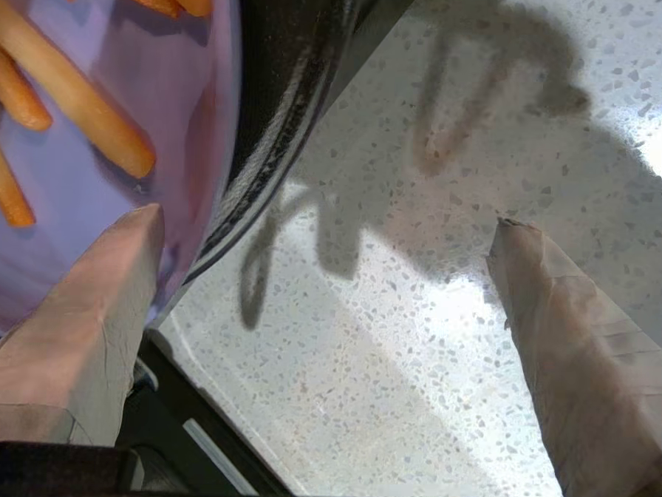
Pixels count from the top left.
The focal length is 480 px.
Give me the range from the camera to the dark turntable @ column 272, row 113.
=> 12.0 centimeters
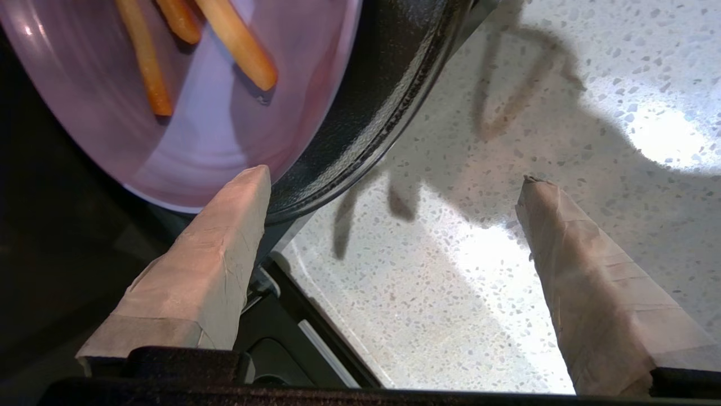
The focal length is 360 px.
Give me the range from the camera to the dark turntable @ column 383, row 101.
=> 13.0 centimeters
